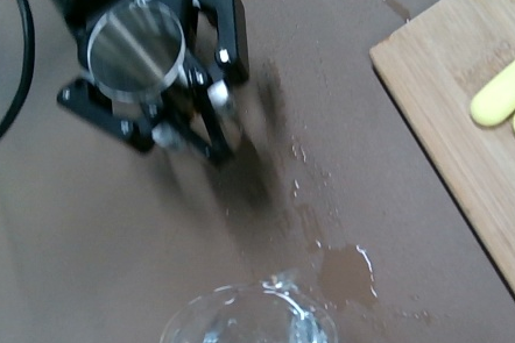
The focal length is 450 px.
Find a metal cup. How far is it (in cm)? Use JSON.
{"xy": [134, 43], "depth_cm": 22.6}
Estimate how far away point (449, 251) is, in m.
0.278
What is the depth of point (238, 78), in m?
0.228
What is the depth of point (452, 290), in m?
0.275
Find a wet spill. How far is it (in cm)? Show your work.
Position in the image: (347, 277)
Edges: (341, 247), (349, 302)
Apparent size = √((349 − 341)² + (302 − 247)²) = 56 px
Real size ≈ 3.6 cm
Distance from the camera = focal length × real size ÷ apparent size = 450 × 3.6 ÷ 56 = 28.9 cm
